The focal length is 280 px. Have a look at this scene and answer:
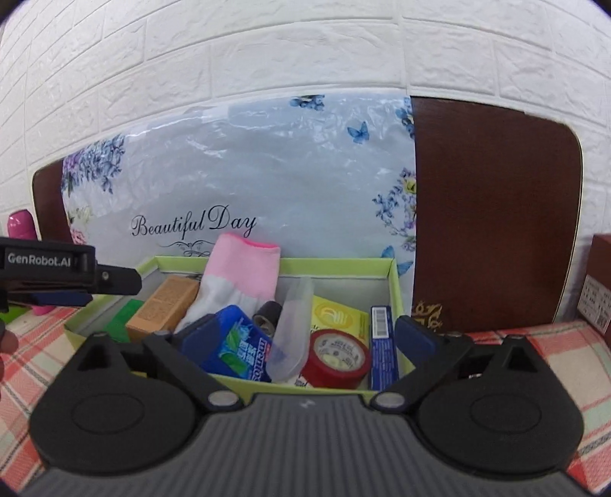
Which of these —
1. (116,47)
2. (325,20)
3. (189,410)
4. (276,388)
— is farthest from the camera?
(116,47)

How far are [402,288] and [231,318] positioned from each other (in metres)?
0.177

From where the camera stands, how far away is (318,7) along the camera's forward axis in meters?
0.213

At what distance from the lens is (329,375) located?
0.159 meters

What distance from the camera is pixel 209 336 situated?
11.4cm

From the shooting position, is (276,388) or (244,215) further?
(244,215)

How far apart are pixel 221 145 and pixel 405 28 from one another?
222 mm

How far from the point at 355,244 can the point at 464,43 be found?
244 mm

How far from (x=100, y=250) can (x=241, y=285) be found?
25.1 cm

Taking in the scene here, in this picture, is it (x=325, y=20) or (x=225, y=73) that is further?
(x=225, y=73)

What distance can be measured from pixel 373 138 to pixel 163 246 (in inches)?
10.28

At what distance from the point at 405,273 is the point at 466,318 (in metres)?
0.097

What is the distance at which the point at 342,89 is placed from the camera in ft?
0.793

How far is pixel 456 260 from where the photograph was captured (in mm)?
256

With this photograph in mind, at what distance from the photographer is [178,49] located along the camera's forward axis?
0.817ft

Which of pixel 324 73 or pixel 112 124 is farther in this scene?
pixel 112 124

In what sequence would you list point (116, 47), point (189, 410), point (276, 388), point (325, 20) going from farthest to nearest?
point (116, 47) → point (325, 20) → point (276, 388) → point (189, 410)

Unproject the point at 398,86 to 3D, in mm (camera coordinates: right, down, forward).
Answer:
(89, -154, 231)

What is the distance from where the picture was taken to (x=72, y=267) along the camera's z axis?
10.1cm

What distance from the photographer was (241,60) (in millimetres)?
246

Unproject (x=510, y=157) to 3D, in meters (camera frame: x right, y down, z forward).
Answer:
(0.198, -0.086, 0.212)

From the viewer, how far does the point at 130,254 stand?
32.7 centimetres

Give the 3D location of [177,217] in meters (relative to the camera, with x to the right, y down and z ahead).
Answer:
(-0.143, -0.033, 0.295)
